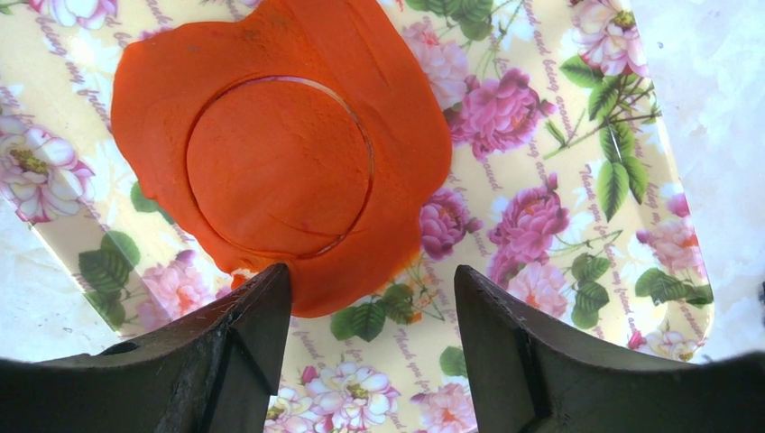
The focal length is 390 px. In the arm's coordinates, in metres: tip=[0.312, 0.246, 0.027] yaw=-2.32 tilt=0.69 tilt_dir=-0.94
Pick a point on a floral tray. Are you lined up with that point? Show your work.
Floral tray: pixel (556, 211)
Going straight down, the gripper lands at: (371, 269)
Error right in the image ≈ 0.077 m
Error up in the image ≈ 0.021 m
Image right, in the arm's axes = (cos(yaw), sin(yaw)) = (cos(-2.32), sin(-2.32)) = (-0.681, -0.732)
Image up, in the arm's axes = (-sin(yaw), cos(yaw)) = (0.732, -0.681)
Move = error right · image right + error up · image up = 0.077 · (-0.681, -0.732) + 0.021 · (0.732, -0.681) = (-0.037, -0.071) m
Goal = tip + move = (0.312, 0.246) + (-0.037, -0.071) = (0.275, 0.175) m
Length of the move = √((-0.037)² + (-0.071)²) = 0.080 m
Lined up (within 0.02 m)? 0.080 ≥ 0.02, so no
